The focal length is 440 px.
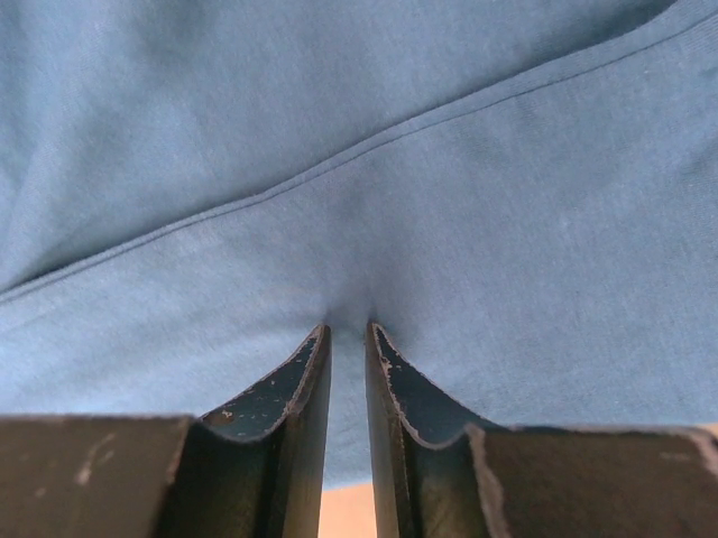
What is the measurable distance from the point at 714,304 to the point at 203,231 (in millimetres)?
164

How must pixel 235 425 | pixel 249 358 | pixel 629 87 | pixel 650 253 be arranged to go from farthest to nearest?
1. pixel 249 358
2. pixel 650 253
3. pixel 629 87
4. pixel 235 425

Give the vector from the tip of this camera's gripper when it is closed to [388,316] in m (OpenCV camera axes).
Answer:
(0.014, -0.005, 0.000)

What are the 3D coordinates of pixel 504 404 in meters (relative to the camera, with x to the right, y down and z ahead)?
(0.052, 0.047, 0.157)

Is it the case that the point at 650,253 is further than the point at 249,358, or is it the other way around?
the point at 249,358

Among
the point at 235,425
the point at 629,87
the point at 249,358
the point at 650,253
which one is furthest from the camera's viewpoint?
the point at 249,358

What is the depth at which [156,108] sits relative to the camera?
0.127 meters

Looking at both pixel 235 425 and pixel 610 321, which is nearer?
pixel 235 425

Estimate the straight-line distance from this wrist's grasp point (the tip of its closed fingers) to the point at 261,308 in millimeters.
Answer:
31

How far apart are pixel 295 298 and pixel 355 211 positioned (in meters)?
0.037

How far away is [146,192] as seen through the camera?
0.138 metres

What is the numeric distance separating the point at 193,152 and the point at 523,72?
0.096m

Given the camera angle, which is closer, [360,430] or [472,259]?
[472,259]

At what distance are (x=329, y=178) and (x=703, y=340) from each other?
131 millimetres

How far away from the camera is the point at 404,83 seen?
0.120 meters

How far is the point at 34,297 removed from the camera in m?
0.156

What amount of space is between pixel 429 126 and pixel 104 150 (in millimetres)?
97

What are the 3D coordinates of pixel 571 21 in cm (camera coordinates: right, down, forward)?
(5.3, -6.3, 10.8)

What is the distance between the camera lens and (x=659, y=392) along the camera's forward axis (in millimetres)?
149

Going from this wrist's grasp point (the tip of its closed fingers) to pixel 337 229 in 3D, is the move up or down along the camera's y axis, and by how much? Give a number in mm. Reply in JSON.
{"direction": "up", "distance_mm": 34}

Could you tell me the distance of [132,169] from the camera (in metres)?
0.135

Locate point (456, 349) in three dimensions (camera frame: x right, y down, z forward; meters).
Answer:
(0.033, 0.026, 0.151)

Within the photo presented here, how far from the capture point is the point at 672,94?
112mm

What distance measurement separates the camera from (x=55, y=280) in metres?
0.153

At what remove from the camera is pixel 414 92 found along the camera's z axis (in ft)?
0.397

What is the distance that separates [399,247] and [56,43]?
0.371ft

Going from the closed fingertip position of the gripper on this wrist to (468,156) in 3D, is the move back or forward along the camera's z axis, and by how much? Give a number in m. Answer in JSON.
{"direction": "back", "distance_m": 0.021}
